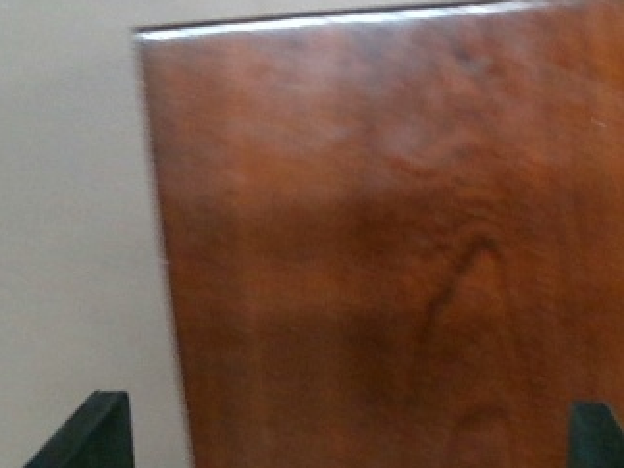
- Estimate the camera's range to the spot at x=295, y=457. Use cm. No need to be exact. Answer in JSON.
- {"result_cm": 39}
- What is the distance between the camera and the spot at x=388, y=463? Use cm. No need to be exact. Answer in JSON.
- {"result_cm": 39}
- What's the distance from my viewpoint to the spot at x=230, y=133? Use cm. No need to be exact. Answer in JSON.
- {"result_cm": 35}
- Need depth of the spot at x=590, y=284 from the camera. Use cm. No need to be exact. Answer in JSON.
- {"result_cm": 36}
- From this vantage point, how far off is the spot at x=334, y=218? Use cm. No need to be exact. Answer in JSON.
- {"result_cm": 36}
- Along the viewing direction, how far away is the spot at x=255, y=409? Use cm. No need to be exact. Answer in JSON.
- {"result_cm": 39}
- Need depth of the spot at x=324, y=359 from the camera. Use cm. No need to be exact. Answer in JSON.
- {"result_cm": 38}
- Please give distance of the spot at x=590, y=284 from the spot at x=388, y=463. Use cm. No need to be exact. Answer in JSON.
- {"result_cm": 14}
